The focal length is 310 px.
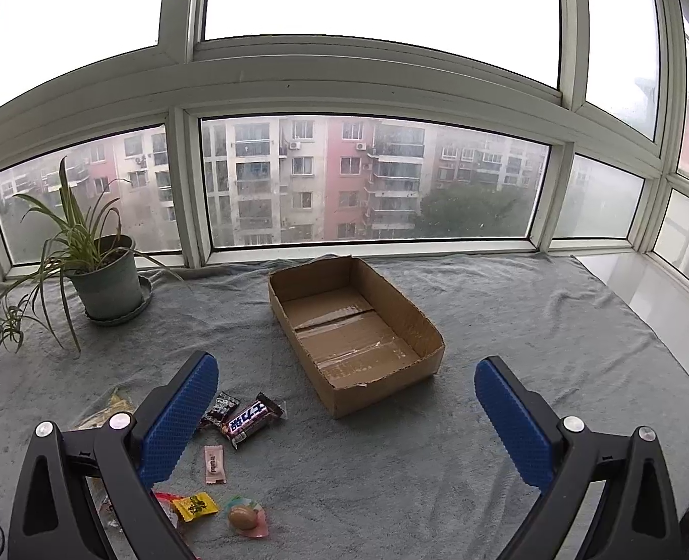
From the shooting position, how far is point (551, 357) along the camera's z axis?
42.7cm

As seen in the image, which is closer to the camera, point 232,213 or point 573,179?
point 232,213

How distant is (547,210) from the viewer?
0.694 m

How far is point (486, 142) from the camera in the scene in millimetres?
606

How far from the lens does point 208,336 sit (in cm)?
44.6

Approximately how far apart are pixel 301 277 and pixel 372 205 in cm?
24.0

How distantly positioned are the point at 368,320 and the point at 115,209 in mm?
569

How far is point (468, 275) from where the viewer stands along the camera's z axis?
2.092 ft

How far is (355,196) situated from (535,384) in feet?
1.611

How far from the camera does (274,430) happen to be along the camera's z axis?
326mm

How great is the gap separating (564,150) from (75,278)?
1.068 meters

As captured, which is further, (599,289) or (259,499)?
(599,289)

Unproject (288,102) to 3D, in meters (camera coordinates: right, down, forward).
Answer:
(-0.095, -0.301, 0.462)

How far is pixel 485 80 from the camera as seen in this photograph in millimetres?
509

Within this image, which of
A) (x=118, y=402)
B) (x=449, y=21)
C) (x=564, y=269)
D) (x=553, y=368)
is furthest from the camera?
(x=564, y=269)

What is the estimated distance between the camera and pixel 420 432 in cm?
33.1

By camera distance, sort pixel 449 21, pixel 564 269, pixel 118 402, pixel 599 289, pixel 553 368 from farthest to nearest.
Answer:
pixel 564 269
pixel 599 289
pixel 449 21
pixel 553 368
pixel 118 402

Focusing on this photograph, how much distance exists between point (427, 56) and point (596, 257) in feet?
2.710

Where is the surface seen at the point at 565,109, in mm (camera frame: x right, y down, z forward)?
(521, -393, 511)

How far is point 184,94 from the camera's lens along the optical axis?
0.398 m

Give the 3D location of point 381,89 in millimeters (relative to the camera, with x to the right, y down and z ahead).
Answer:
(63, -324, 458)

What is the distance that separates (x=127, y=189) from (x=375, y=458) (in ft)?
2.139
